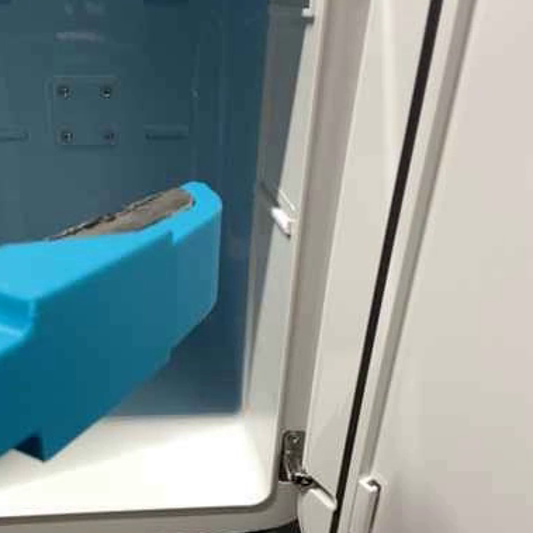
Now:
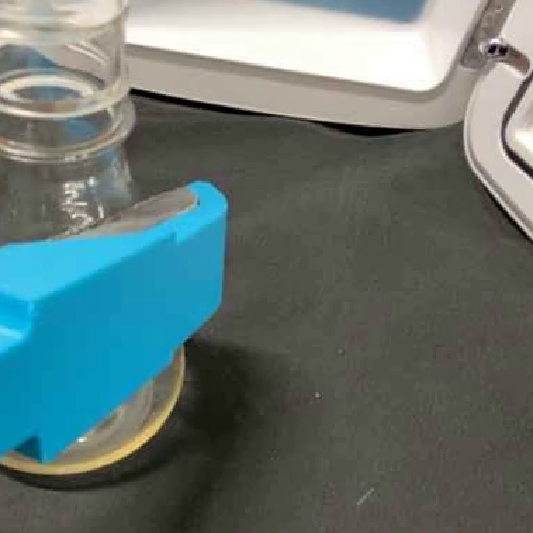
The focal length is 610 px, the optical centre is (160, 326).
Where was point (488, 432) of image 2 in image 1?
out of view
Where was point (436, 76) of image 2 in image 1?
[264, 488]
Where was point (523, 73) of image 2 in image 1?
[332, 504]
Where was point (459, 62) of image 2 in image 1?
[278, 479]
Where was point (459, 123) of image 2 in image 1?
[295, 522]
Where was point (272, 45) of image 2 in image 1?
[113, 478]
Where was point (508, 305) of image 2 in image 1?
out of view
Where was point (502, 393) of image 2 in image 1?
out of view
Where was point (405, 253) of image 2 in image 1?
out of view
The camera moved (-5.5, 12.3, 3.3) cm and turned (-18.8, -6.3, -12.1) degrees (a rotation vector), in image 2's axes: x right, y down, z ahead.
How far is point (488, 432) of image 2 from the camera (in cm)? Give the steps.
Match in image 1: out of view, so can't triangulate
Depth by eye ~ 21.8 cm
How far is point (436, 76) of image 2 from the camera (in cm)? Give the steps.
Match in image 1: (264, 488)
Lens distortion: small
Without the rotation = (264, 488) rotated by (18.8, 6.3, 12.1) degrees = (314, 312)
Parallax in y = 312 - 76 = 236 px
Pixels from centre = 312 - 326 = -14 px
Depth = (focal length * move down - pixels from centre * move ahead) / parallax = (610 * 12.3 - (-14) * 3.3) / 236 = (7503 - (-46.2)) / 236 = 7549.2 / 236 = 32.0 cm
